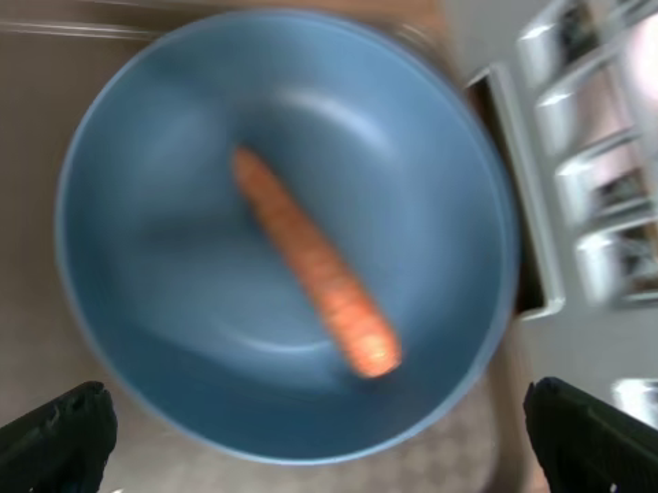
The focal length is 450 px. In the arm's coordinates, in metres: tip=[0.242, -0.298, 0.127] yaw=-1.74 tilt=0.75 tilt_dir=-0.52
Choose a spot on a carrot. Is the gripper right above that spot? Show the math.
Carrot: pixel (355, 321)
Where the gripper would land: (235, 378)
Offset right in the picture ≈ 0.051 m
Offset up in the picture ≈ 0.026 m
Picture right, in the arm's axes = (cos(yaw), sin(yaw)) = (cos(-1.74), sin(-1.74)) = (-0.168, -0.986)
Picture up, in the arm's axes = (-sin(yaw), cos(yaw)) = (0.986, -0.168)
Move = offset right × picture right + offset up × picture up = 0.051 × (-0.168, -0.986) + 0.026 × (0.986, -0.168) = (0.017, -0.055) m
Goal = tip + move = (0.242, -0.298) + (0.017, -0.055) = (0.259, -0.353) m
Distance to move = √(0.017² + (-0.055)²) = 0.058 m
Lined up (within 0.02 m)? 0.058 ≥ 0.02, so no
